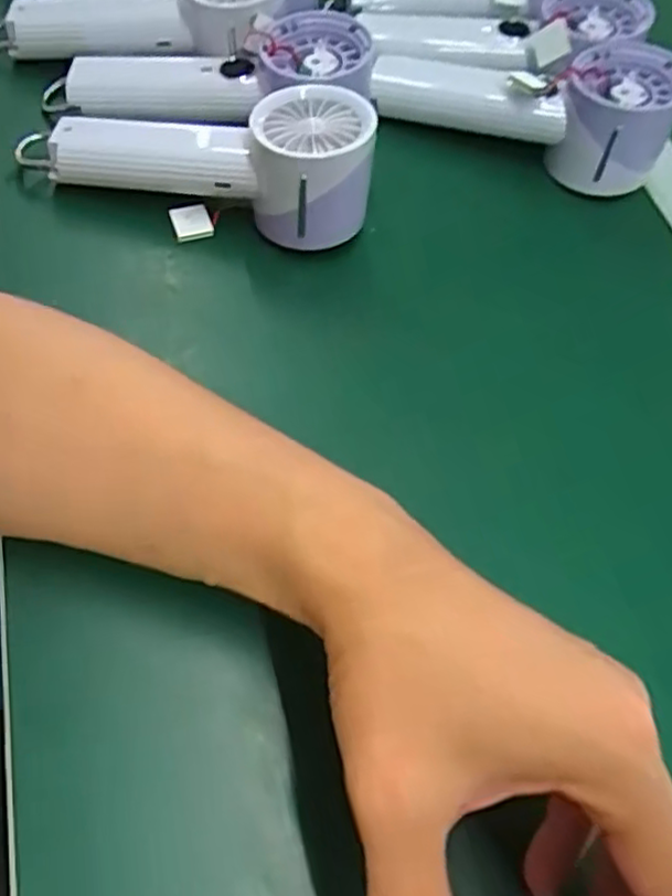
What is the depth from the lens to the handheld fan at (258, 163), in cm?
40.0
